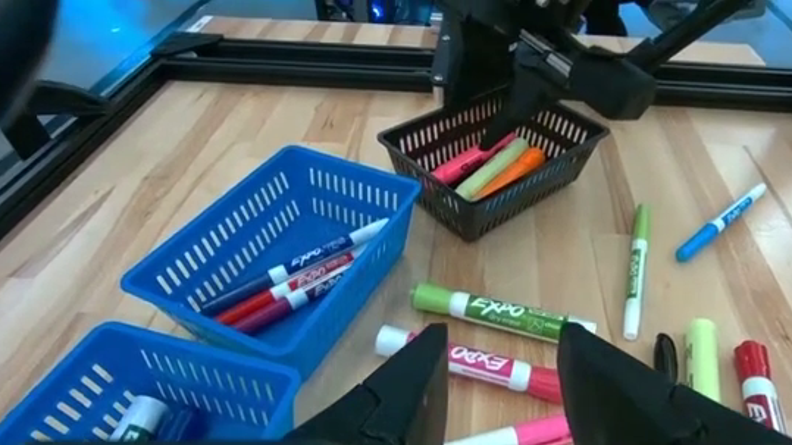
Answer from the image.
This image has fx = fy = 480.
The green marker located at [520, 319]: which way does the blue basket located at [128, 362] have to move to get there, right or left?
right
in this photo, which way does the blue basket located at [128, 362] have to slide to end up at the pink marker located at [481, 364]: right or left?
right
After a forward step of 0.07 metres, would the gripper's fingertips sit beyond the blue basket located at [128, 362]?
nope
